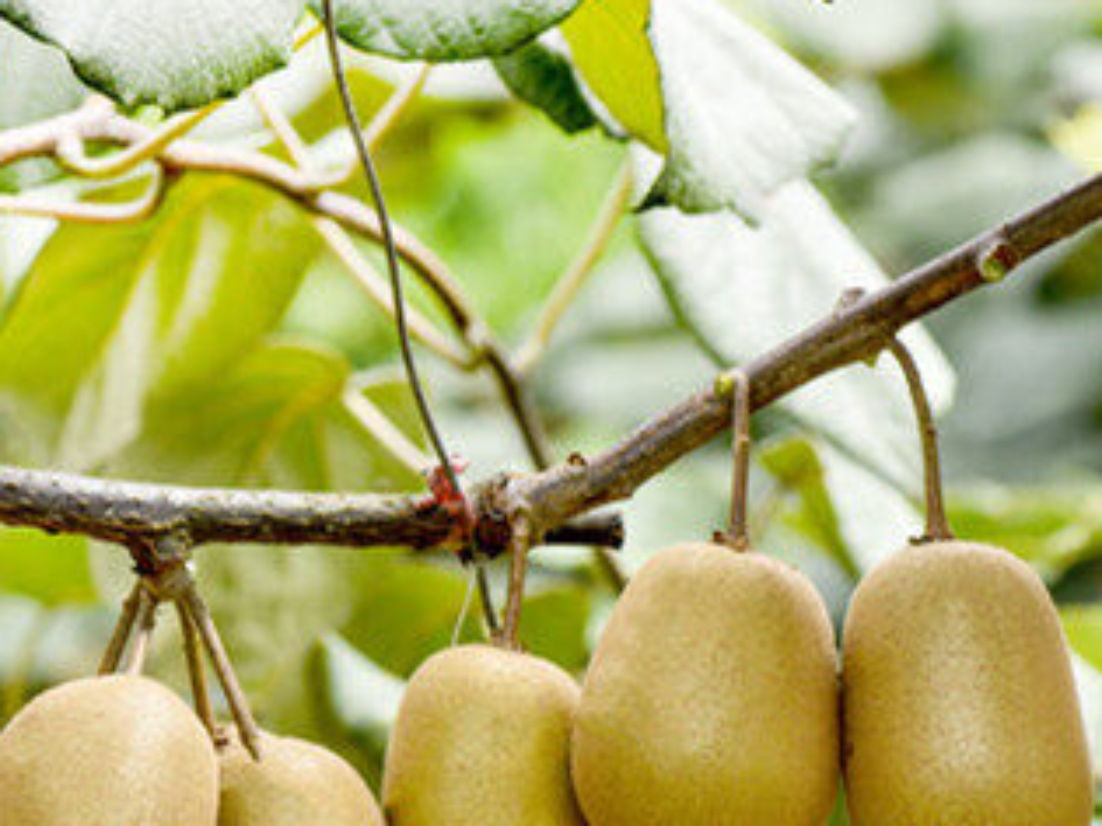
### Check whether the distance from the camera to the kiwifruit at (960,729) exceeds 110 centimeters.
no

### Check whether the distance from the camera to the spot at (827,757) exceeds 30 centimeters.
yes

### Check whether the distance from the camera to the green leaf at (606,33) exceeds 30 centimeters.
yes

### Check whether the distance from the camera to the spot at (890,337) exceeds 27 centimeters.
yes

### Check whether the distance from the camera to the kiwi fruit stem at (925,446) exceeds 40 centimeters.
yes

### Check whether the distance from the camera to the spot at (613,729) exceeds 100 centimeters.
no

### how far away is the spot at (96,708) from the camera in this shot
Round it.
61 centimeters

### Tell me the distance between the spot at (890,337) and the kiwifruit at (960,729). Round it.
8 centimeters

